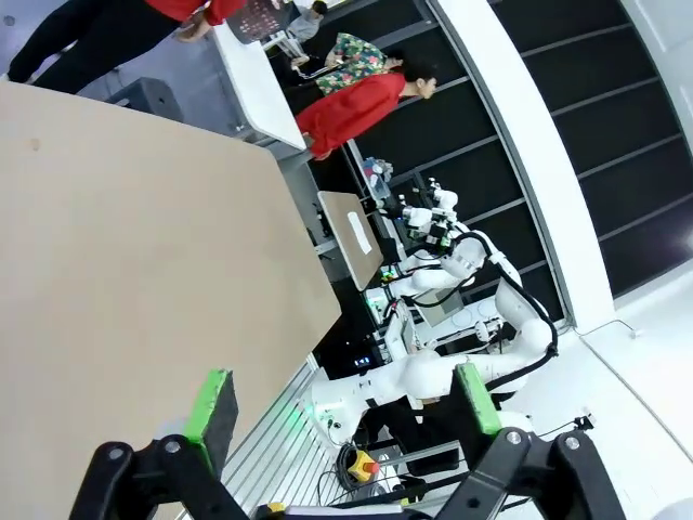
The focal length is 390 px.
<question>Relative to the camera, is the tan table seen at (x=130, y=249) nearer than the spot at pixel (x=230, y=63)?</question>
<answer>Yes</answer>
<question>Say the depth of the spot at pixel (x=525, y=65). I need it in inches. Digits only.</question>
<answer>154.1</answer>
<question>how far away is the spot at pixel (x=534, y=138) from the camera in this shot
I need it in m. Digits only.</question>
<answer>4.127</answer>
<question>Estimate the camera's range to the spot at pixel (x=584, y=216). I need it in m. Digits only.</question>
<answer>4.205</answer>
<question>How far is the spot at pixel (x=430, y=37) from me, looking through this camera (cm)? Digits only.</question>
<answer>431.4</answer>
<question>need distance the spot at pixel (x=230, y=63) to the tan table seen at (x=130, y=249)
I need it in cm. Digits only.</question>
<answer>96.7</answer>
